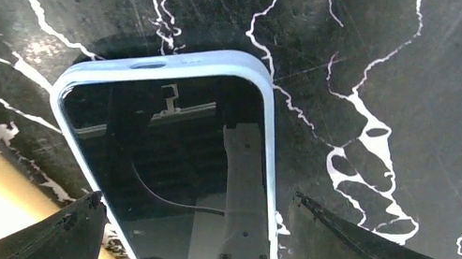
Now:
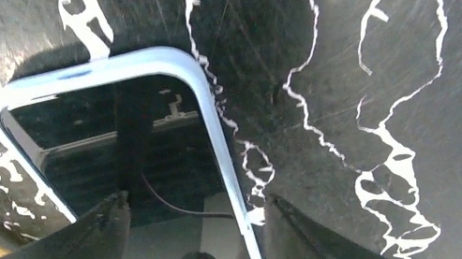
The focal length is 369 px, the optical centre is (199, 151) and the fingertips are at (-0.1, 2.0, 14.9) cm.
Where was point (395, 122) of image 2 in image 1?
[370, 89]
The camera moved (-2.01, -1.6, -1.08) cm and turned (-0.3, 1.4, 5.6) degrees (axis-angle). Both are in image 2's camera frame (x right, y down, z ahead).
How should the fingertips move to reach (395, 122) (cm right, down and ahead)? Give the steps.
In image 1: (370, 89)
Lens distortion: small
With the camera's turn undone = (370, 89) rotated by (0.3, -1.4, -5.6) degrees = (352, 72)
Parallax in y = 72 - 122 = -50 px
Pixels from centre = 72 - 151 = -79 px
Depth = (focal length · move down - pixels from centre · move ahead) / parallax = (369 · (-1.6) - (-79) · (-1.08)) / (-50) = (-590.4 - 85.32) / (-50) = -675.72 / (-50) = 13.5 cm
Right of the camera = (x - centre x) · depth / focal length = (395 - 199) · 13.5 / 369 = 7.2 cm
Down from the camera = (y - centre y) · depth / focal length = (122 - 151) · 13.5 / 369 = -1.1 cm
Offset = (right, down, depth) - fingertips = (7.2, -1.1, 13.5) - (-0.1, 2.0, 14.9) = (7.3, -3.1, -1.4) cm
Between the fingers? no
